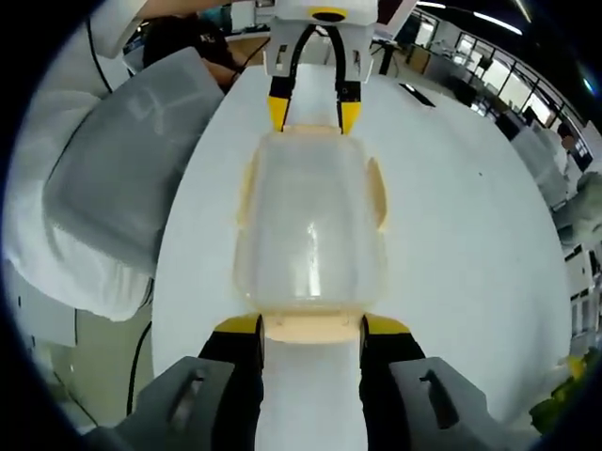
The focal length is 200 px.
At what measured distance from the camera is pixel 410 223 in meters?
0.237

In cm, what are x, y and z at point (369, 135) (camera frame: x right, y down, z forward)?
(10.8, -16.5, 31.5)

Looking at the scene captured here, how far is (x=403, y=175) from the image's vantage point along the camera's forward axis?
27.6cm

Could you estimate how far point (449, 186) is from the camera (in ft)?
0.916

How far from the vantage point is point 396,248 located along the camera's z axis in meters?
0.218

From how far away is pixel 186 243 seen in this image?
204 millimetres

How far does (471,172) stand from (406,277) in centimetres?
32.3

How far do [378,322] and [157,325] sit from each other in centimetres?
22.4

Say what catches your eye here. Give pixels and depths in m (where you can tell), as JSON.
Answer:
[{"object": "container", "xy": [311, 225]}, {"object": "table", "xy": [471, 235], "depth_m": 0.237}]

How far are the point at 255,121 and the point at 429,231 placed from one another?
0.336m

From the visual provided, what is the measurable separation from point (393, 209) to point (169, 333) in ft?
1.013

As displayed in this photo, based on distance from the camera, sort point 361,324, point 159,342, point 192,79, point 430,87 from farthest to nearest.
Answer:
point 430,87 > point 192,79 > point 159,342 > point 361,324

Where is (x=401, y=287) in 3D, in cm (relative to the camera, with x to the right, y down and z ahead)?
(10.3, 6.5, 19.7)

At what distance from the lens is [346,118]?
0.582 ft

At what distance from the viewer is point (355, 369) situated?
15.6 cm

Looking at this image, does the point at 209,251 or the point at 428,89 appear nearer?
the point at 209,251

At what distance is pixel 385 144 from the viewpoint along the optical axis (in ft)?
1.010

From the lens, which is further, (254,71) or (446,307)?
(254,71)
